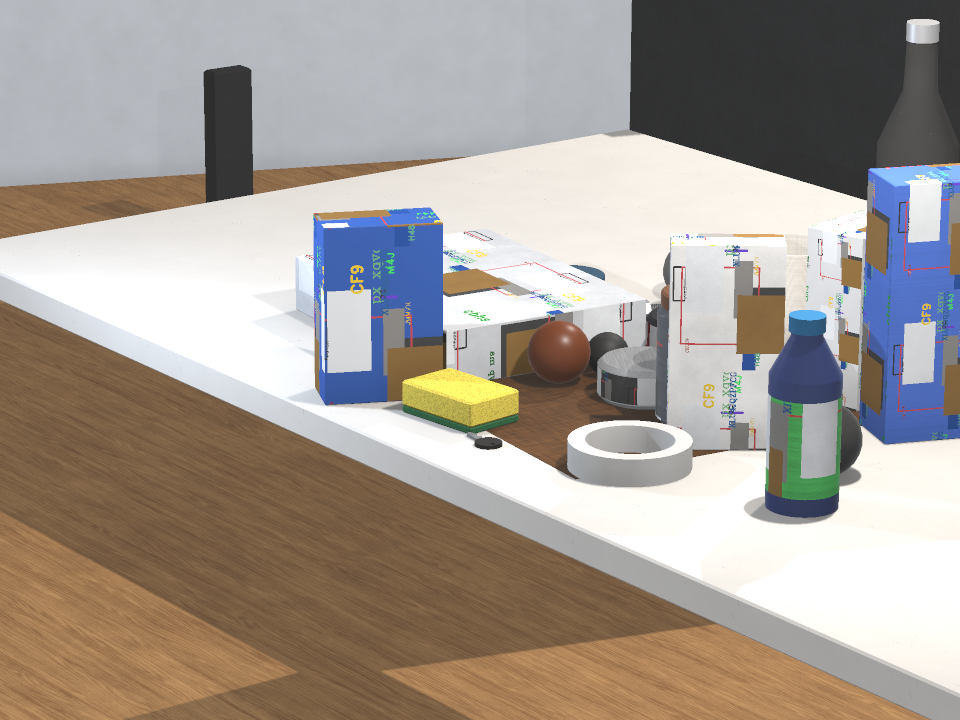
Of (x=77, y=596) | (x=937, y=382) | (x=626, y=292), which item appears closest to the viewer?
(x=937, y=382)

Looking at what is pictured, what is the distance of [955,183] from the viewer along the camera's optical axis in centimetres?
302.1

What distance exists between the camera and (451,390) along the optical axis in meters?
3.120

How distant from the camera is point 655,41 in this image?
15.367 ft

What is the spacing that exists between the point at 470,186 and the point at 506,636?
0.669m

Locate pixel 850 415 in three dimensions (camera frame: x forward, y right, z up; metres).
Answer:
(2.973, 0.306, -0.046)

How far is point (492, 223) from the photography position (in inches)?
148.63

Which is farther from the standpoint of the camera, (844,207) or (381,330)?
(844,207)

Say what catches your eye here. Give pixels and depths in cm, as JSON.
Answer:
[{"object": "box", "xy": [724, 335], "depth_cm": 302.8}, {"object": "key", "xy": [485, 442], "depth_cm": 306.6}]

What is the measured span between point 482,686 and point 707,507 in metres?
1.308

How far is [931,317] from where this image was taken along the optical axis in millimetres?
3051

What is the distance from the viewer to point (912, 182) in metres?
3.017

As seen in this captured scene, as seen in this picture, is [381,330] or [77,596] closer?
[381,330]

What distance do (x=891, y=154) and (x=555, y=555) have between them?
4.611 ft

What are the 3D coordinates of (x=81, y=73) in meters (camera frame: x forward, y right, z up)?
(6.409, -0.710, 0.511)

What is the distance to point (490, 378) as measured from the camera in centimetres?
324.6

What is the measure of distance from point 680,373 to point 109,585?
1616 mm

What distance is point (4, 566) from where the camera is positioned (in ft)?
14.975
